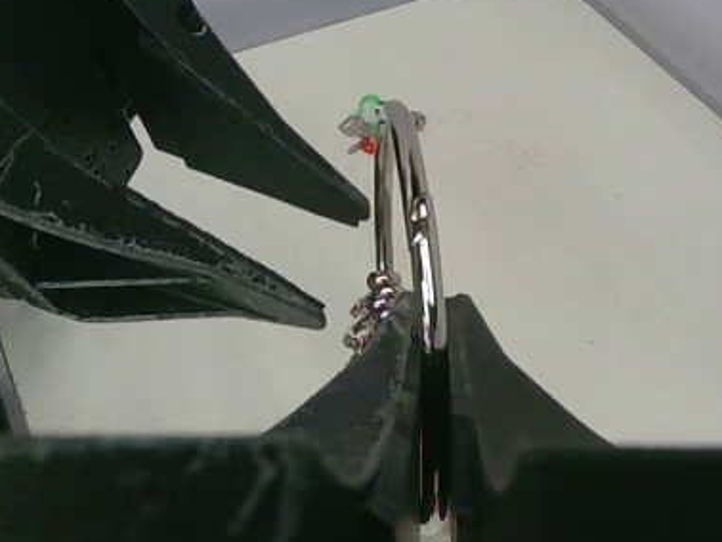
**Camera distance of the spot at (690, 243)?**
Around 65.2 centimeters.

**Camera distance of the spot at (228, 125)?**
Around 21.5 centimeters.

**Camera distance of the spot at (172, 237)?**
Around 19.5 centimeters.

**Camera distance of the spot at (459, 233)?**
Around 65.4 centimeters.

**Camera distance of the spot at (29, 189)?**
Around 17.2 centimeters.

